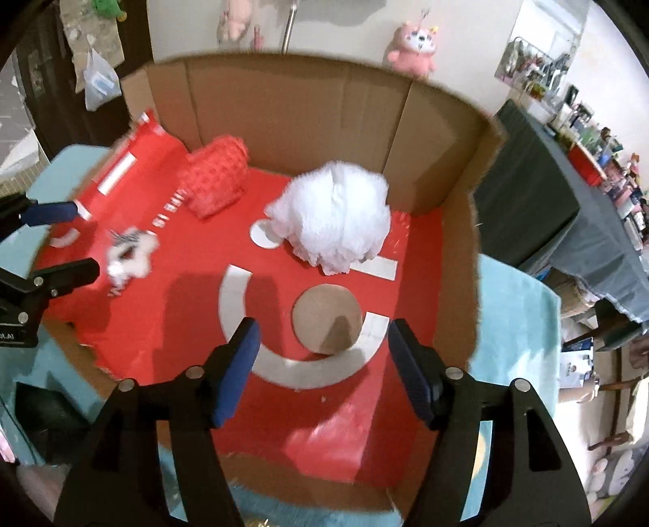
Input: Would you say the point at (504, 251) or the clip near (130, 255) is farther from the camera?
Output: the point at (504, 251)
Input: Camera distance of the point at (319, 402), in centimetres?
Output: 15.7 centimetres
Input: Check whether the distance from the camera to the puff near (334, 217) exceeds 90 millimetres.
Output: yep
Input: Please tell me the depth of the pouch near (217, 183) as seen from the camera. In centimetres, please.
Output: 20.1 centimetres
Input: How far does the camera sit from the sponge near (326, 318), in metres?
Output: 0.182 metres
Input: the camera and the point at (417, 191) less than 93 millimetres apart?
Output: nope
